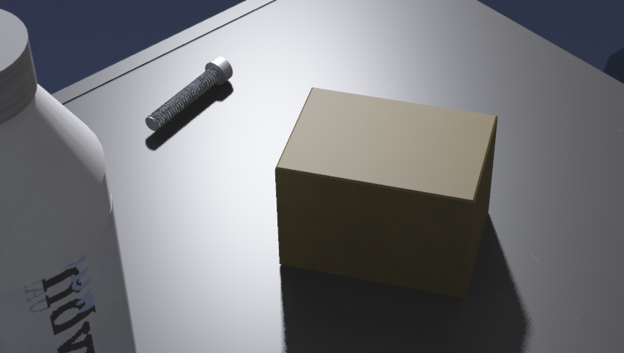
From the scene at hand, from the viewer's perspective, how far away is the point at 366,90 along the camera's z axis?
0.468 meters

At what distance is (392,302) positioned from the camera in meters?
0.389

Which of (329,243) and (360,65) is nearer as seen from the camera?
(329,243)

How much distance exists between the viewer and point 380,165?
0.375 meters

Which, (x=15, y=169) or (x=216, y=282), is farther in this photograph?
(x=216, y=282)

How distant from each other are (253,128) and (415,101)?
5.9 cm

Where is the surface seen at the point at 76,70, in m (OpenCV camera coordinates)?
(-0.554, -0.248, 3.043)

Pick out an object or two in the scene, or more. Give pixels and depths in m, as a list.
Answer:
- block (385,190): 0.369 m

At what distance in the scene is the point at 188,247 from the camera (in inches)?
16.09

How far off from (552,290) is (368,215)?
0.205ft

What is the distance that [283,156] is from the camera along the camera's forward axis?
379 millimetres

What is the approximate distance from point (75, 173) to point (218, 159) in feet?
0.478

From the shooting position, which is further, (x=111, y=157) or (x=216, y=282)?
(x=111, y=157)

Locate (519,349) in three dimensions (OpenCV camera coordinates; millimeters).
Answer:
(60, 50, 375)

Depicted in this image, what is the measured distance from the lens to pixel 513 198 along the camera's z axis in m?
0.423

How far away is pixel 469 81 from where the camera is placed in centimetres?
47.0

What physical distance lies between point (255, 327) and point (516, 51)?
16.5 centimetres

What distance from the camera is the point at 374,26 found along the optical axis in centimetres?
49.8
